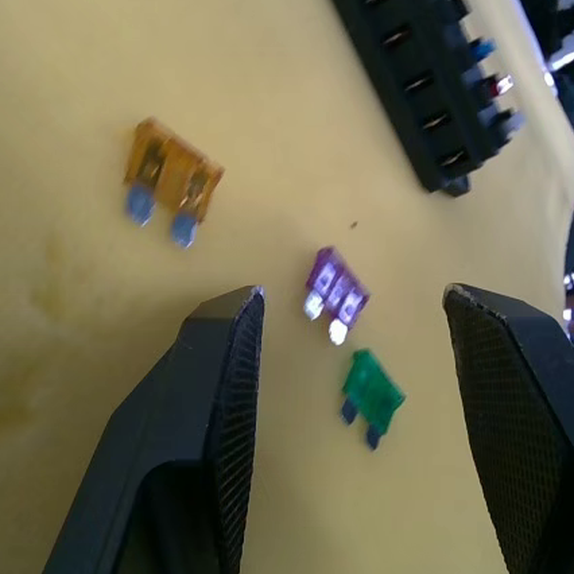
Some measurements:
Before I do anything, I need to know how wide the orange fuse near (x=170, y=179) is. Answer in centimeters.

Approximately 1.8 centimeters.

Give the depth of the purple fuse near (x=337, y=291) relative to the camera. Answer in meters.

Roughly 0.134 meters from the viewpoint.

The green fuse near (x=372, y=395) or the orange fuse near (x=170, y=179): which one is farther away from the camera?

The green fuse is more distant.

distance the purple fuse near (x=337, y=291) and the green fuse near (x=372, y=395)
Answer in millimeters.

It comes to 28 millimeters.

